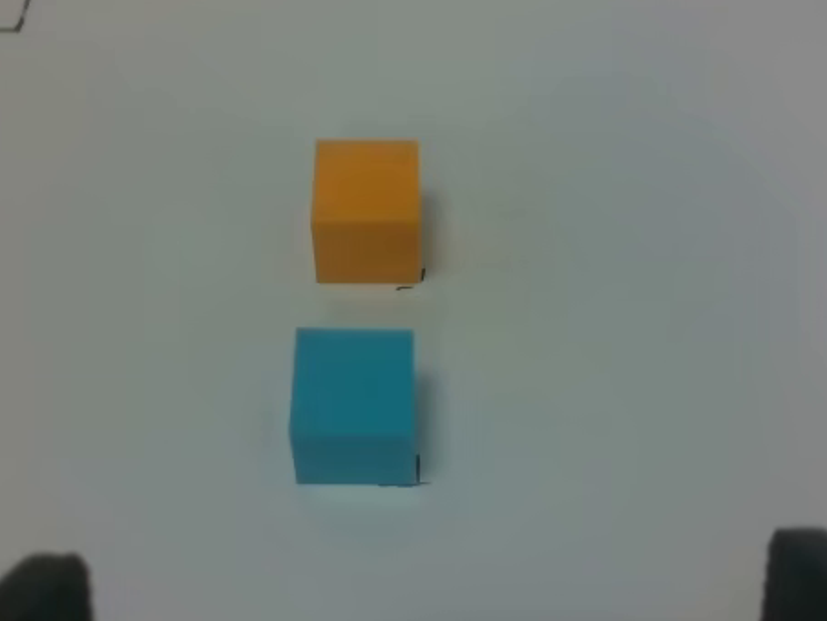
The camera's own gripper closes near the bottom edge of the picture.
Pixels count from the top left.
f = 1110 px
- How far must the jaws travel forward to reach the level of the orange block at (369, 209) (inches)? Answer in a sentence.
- The remaining forward travel before the fingers are even with the orange block at (369, 209) is 11.7 inches.
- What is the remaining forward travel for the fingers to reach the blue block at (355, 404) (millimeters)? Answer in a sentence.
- Projected onto the approach axis, the distance from the fingertips to the blue block at (355, 404) comes to 229 millimeters.
